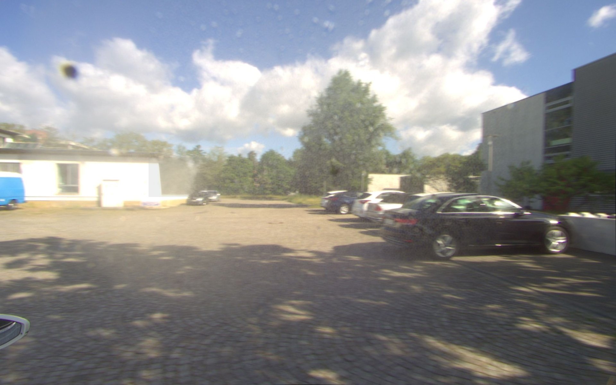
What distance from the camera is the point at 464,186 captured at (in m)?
24.8

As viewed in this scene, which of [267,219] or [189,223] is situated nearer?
[189,223]

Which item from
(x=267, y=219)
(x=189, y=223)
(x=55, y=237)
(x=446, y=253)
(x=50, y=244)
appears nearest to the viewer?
(x=446, y=253)

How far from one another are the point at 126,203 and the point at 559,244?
26533 millimetres

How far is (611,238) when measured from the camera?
7.25 m

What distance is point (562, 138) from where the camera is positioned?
21606 millimetres

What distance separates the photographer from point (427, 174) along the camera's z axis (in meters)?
21.7

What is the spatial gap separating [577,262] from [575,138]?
1709cm

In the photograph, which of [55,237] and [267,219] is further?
[267,219]

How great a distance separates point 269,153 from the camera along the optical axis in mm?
76549

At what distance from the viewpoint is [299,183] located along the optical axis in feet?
205

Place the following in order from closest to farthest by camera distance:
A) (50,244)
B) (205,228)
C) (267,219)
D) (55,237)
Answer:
(50,244), (55,237), (205,228), (267,219)

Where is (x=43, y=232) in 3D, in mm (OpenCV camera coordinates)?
(-9818, 1203, 11670)

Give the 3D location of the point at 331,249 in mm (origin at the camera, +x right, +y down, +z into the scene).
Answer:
(632, 1328, 8456)

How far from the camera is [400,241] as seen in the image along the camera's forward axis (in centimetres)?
698

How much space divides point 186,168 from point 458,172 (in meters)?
28.0

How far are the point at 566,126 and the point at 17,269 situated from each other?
2888cm

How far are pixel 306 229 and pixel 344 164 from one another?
1470 centimetres

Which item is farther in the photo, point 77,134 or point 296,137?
point 77,134

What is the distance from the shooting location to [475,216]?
7.04 m

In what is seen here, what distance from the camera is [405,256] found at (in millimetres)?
7499

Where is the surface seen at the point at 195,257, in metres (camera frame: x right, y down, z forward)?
(-2.82, 1.41, 7.90)

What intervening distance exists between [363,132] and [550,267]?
1980 centimetres
